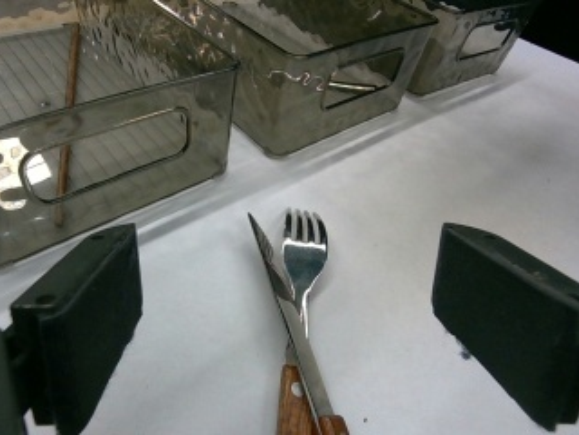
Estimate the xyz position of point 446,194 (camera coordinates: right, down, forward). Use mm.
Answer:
(110, -16, 288)

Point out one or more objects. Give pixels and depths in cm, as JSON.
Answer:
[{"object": "knife", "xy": [284, 290], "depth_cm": 19.6}]

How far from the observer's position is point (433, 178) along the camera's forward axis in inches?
11.77

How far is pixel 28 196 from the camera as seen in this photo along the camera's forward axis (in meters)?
0.17

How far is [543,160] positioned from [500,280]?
0.32 metres

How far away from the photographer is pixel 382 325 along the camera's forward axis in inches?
8.09

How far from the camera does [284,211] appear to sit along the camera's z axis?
24.8 cm

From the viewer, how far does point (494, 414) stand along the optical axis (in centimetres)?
18.6

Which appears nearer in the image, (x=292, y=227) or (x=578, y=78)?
(x=292, y=227)

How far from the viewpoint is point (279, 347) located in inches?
7.34

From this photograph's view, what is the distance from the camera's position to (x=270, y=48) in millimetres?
231

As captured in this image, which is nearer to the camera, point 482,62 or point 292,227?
point 292,227

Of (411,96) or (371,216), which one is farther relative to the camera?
(411,96)

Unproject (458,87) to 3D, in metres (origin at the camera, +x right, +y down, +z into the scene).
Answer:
(0.169, -0.130, 0.409)

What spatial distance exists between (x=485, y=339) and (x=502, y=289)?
0.041ft

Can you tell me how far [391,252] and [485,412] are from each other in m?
0.09

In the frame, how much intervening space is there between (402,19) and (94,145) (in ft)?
0.84

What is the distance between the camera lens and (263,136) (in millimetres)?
276
